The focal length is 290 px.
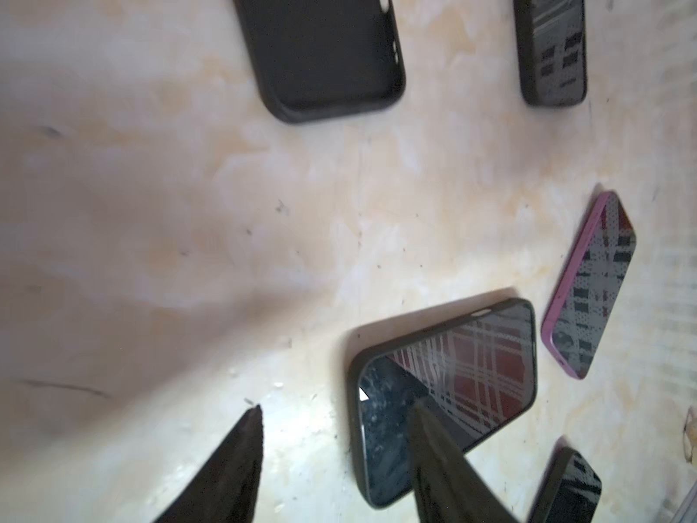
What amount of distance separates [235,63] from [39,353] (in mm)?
117

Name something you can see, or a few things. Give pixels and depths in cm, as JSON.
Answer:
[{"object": "empty black phone case", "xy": [320, 59], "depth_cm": 13.1}]

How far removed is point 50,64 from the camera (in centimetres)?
8.8

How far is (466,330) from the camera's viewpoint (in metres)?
0.18

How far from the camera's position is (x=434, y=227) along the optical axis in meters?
0.17

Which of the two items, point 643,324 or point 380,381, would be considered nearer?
point 380,381

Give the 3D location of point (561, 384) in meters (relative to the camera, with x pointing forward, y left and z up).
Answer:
(0.252, -0.175, -0.094)

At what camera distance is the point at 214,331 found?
116 mm

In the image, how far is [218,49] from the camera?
4.43 inches

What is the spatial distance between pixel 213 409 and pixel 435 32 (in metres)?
0.21

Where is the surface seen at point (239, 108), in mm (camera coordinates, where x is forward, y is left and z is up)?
(117, 45, 58)

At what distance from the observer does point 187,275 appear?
4.33 inches

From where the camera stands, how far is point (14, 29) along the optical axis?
8.4 cm

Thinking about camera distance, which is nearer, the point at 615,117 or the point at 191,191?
the point at 191,191

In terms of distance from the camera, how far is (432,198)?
0.565 feet

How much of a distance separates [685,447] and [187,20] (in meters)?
0.68

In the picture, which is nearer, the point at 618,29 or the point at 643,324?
the point at 618,29

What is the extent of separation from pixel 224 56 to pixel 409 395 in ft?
0.56
